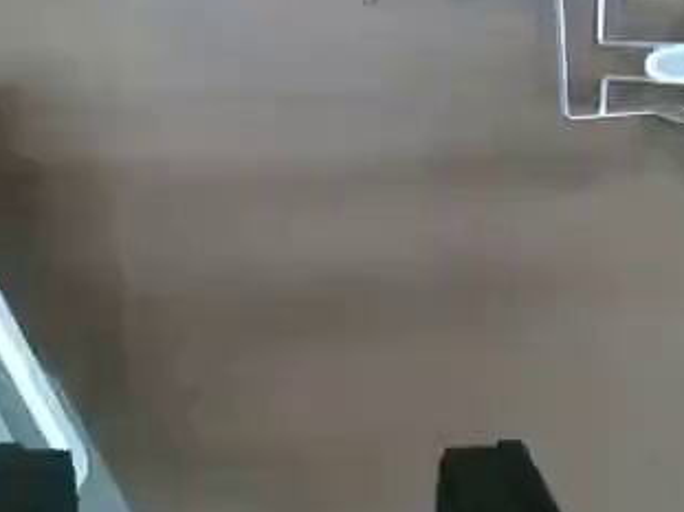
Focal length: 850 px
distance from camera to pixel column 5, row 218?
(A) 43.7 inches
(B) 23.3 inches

(B)

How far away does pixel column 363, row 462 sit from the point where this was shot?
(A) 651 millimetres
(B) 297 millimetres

(A)

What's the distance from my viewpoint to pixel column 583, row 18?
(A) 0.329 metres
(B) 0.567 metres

(B)

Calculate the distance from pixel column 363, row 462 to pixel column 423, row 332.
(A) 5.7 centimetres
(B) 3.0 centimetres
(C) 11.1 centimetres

(C)

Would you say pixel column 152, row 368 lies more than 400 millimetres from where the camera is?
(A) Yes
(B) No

(A)

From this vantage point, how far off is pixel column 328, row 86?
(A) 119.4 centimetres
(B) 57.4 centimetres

(B)

